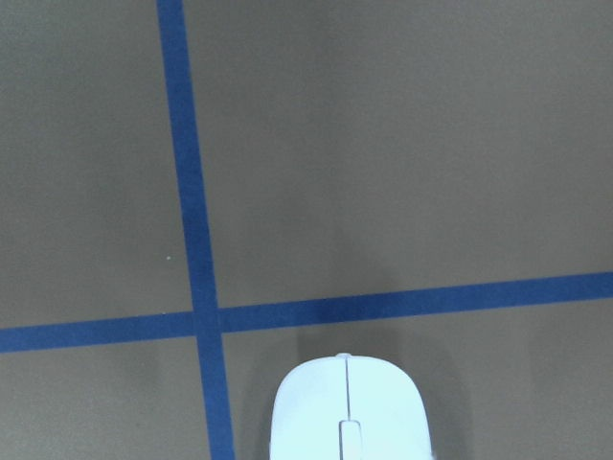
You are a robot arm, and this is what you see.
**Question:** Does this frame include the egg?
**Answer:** No.

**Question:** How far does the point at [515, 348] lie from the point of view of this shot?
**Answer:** 16.8 centimeters.

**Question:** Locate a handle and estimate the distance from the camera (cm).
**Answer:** Handle not visible.

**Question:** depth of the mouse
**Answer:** 15.1 centimeters.

